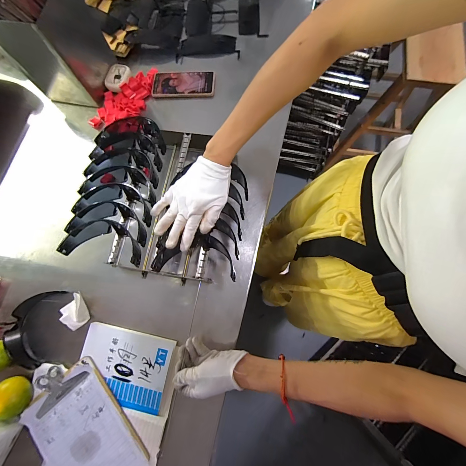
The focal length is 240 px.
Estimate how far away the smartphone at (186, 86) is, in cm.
61.3
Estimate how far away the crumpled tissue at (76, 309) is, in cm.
46.7
